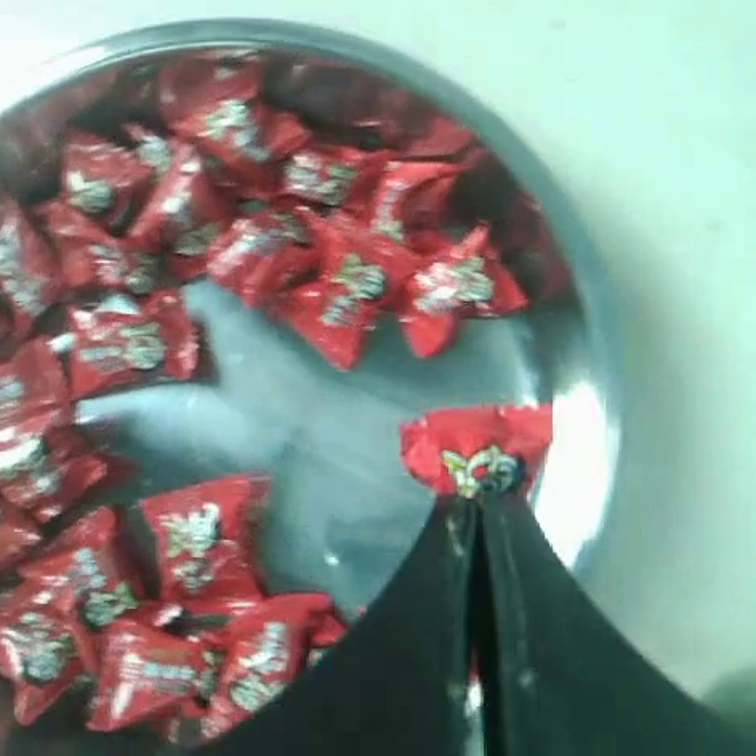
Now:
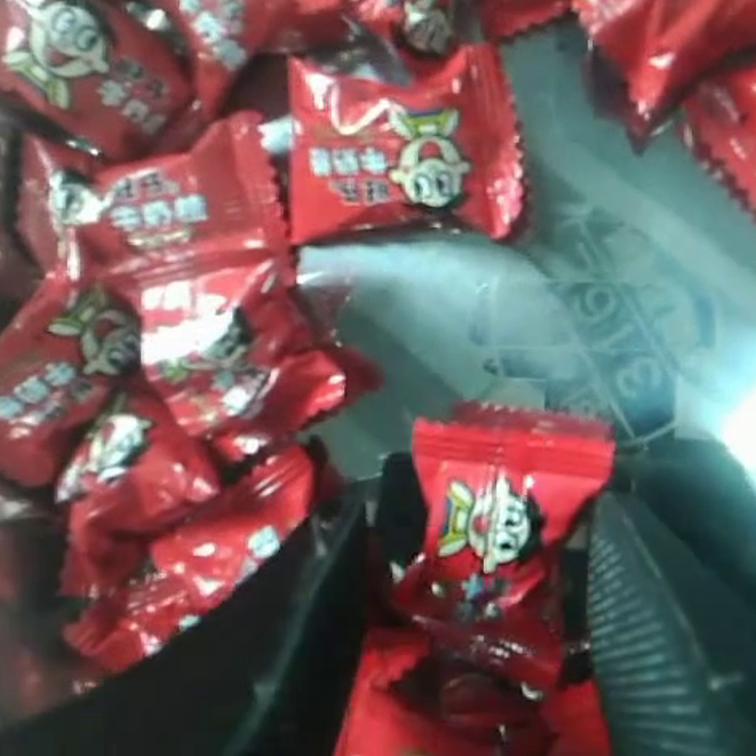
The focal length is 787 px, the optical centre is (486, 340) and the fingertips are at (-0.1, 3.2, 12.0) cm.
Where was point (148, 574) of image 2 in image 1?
[0, 595]
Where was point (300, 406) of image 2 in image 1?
[80, 483]
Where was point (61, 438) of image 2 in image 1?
out of view
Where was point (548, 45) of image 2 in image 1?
[209, 283]
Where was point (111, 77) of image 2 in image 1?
out of view
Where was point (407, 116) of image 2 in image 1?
[128, 327]
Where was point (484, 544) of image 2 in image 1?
[191, 545]
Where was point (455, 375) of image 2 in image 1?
[175, 453]
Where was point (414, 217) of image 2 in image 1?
[139, 375]
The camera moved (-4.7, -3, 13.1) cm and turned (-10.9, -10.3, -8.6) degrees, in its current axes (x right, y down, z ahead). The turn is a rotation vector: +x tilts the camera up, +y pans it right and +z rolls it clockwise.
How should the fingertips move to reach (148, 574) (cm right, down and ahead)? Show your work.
Match in image 1: (0, 595)
Lens distortion: small
Without the rotation = (0, 595) rotated by (10.9, 10.3, 8.6) degrees = (172, 367)
Disparity in y = 367 − 574 = -207 px
Pixels from centre = 367 − 340 = 27 px
Depth = (focal length × move down − pixels from centre × move ahead) / disparity = (787 × (-3) − 27 × 13.1) / (-207) = (-2361 − 353.7) / (-207) = -2714.7 / (-207) = 13.1 cm
Right of the camera = (x − centre x) × depth / focal length = (148 − 486) × 13.1 / 787 = -5.6 cm
Down from the camera = (y − centre y) × depth / focal length = (574 − 340) × 13.1 / 787 = 3.9 cm
Offset = (right, down, depth) − fingertips = (-5.6, 3.9, 13.1) − (-0.1, 3.2, 12.0) = (-5.5, 0.7, 1.1) cm
Between the fingers? no
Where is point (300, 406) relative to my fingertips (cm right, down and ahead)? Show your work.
Match in image 1: (80, 483)
Lens distortion: small
Without the rotation = (80, 483) rotated by (10.9, 10.3, 8.6) degrees = (244, 280)
Disparity in y = 280 − 406 = -126 px
Pixels from centre = 280 − 340 = -60 px
Depth = (focal length × move down − pixels from centre × move ahead) / disparity = (787 × (-3) − (-60) × 13.1) / (-126) = (-2361 − (-786)) / (-126) = -1575 / (-126) = 12.5 cm
Right of the camera = (x − centre x) × depth / focal length = (300 − 486) × 12.5 / 787 = -3.0 cm
Down from the camera = (y − centre y) × depth / focal length = (406 − 340) × 12.5 / 787 = 1.0 cm
Offset = (right, down, depth) − fingertips = (-3.0, 1.0, 12.5) − (-0.1, 3.2, 12.0) = (-2.9, -2.2, 0.5) cm
Between the fingers? maybe
